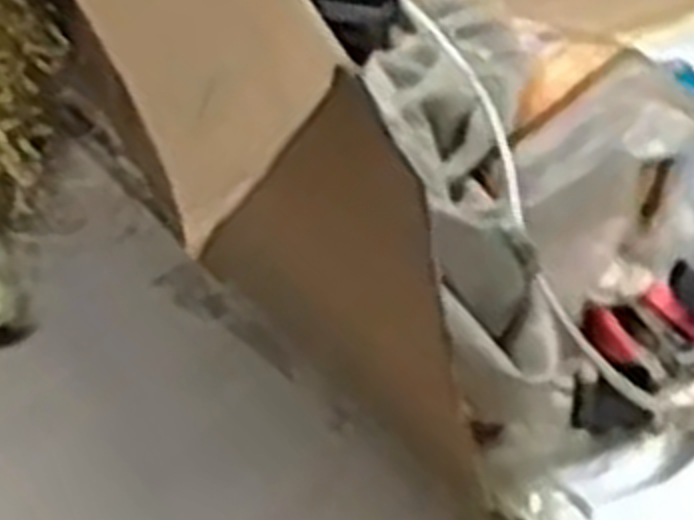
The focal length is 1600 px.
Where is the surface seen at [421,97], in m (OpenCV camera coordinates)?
(0.034, -0.075, 0.734)

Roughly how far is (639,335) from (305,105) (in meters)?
0.318

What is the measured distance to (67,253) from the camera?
87.9 cm

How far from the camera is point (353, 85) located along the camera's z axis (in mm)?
518

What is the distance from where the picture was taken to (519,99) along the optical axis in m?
0.759

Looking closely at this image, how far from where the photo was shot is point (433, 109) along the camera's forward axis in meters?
0.734

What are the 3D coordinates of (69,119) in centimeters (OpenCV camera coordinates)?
(-17.1, -8.7, 97.7)

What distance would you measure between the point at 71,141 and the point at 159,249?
0.121m

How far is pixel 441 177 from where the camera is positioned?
743 millimetres

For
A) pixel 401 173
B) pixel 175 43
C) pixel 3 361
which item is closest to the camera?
pixel 401 173

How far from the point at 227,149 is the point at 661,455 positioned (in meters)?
0.289

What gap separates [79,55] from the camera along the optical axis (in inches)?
38.23

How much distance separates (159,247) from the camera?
0.877 meters

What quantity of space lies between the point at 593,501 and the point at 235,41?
0.892ft

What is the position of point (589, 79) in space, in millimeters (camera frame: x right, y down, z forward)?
(114, -86, 766)

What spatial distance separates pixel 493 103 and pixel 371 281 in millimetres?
211

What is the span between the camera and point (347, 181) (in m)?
0.541

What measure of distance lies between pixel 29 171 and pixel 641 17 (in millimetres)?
434

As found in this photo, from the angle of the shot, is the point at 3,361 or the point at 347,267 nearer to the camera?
the point at 347,267

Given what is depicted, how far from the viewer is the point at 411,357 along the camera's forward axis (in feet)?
1.943

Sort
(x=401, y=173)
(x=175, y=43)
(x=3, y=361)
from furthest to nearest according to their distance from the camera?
(x=3, y=361) → (x=175, y=43) → (x=401, y=173)

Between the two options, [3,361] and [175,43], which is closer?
[175,43]
